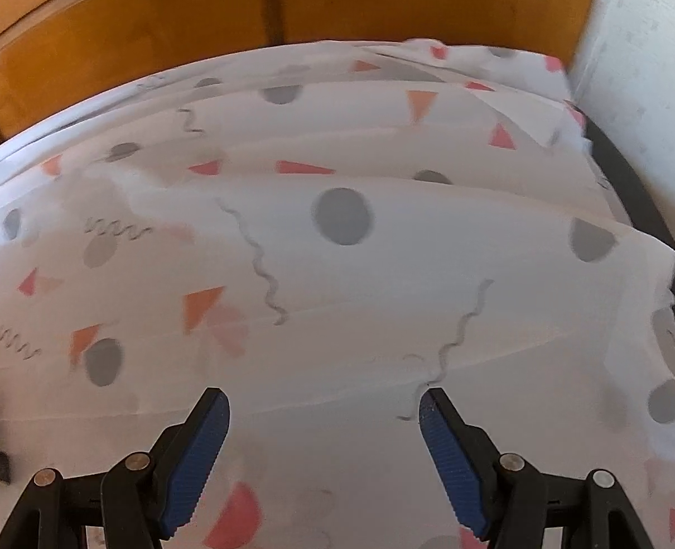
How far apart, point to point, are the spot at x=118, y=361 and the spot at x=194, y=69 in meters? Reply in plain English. The distance is about 0.285 m.
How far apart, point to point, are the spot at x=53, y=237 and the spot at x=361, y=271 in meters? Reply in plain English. The distance is about 0.248 m.
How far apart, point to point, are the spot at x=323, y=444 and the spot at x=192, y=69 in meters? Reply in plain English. The distance is about 0.347 m.
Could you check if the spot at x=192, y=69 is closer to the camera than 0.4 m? yes
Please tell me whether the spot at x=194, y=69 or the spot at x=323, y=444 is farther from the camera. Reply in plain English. The spot at x=194, y=69.
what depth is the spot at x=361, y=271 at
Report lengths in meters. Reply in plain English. Around 0.181 m.
